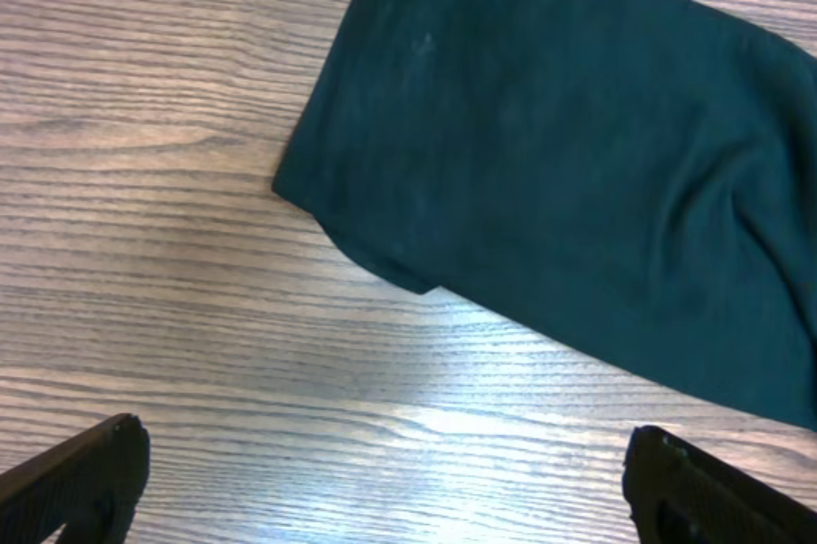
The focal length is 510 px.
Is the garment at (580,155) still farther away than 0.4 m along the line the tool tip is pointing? no
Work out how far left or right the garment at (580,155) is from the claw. That's 3.7 in to the right.
